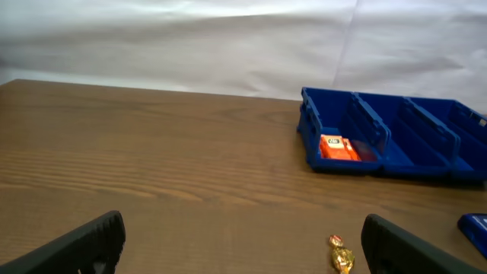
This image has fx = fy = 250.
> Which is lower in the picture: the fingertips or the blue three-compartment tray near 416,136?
The fingertips.
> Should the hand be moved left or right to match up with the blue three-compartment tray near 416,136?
Right.
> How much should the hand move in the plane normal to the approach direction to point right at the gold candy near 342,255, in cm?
Right: 10.0 centimetres / down: 14.6 centimetres.
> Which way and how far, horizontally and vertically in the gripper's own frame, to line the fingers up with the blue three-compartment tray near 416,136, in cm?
Right: 28.3 centimetres / down: 11.0 centimetres.
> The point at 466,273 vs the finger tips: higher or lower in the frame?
Lower.
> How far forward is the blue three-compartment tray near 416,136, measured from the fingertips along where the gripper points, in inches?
Approximately 12.6 inches.
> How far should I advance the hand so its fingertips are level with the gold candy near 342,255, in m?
Approximately 0.107 metres.
